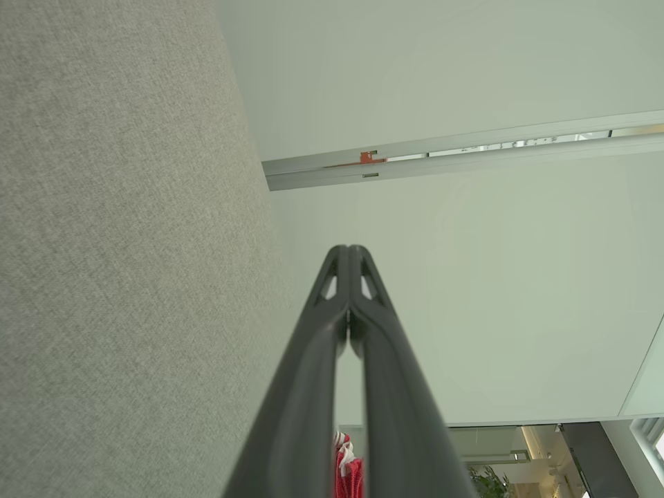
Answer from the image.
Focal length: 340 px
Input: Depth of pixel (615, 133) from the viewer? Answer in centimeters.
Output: 63.4 centimeters
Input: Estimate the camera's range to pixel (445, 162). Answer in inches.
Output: 27.4 inches
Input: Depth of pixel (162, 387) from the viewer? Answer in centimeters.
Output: 20.9 centimeters
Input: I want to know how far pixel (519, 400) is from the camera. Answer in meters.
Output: 1.084 meters
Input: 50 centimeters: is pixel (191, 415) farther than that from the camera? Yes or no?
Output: no
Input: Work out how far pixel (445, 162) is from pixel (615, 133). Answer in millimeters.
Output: 333 millimeters
